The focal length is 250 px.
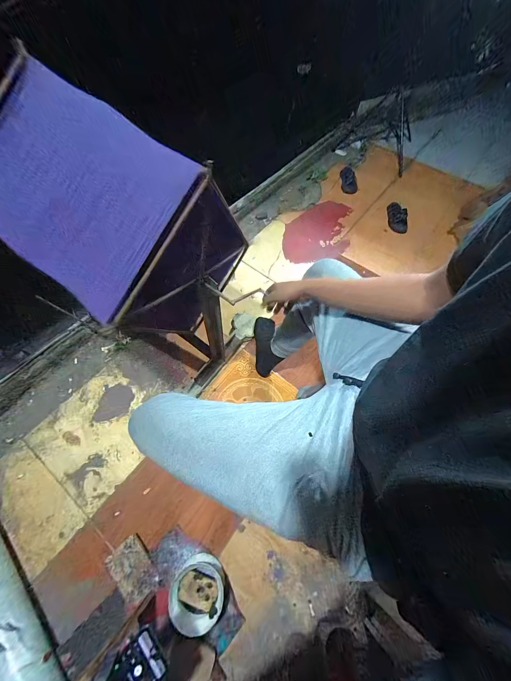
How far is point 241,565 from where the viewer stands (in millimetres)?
770

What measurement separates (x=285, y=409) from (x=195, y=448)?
6.78 inches

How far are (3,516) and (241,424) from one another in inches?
37.21

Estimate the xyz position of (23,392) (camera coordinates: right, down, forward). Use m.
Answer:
(-0.889, 0.199, 0.945)

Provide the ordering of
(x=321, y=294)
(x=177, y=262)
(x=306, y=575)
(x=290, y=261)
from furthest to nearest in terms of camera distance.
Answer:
(x=290, y=261)
(x=306, y=575)
(x=177, y=262)
(x=321, y=294)

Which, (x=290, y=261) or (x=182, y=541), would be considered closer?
(x=182, y=541)

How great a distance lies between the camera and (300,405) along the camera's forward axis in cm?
46.5

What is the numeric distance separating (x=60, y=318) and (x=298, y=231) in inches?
49.67

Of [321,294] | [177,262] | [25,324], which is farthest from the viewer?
[25,324]

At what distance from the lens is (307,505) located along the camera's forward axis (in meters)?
0.350

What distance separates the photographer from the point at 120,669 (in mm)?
400

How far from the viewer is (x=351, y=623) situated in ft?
2.306

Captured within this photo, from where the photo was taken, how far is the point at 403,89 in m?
1.515

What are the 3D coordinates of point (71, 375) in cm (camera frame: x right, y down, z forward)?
(-78.7, 15.2, 105.5)

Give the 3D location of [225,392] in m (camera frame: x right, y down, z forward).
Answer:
(-0.122, 0.213, 1.017)

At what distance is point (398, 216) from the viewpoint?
4.893 ft

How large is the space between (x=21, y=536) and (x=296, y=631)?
2.851 feet

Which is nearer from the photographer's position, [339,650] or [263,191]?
[339,650]

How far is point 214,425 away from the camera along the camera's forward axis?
42.4 centimetres

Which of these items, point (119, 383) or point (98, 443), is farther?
point (119, 383)

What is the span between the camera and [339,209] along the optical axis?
1.567 meters

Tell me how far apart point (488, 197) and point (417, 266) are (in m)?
0.504

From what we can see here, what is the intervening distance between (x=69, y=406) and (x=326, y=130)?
2121 mm
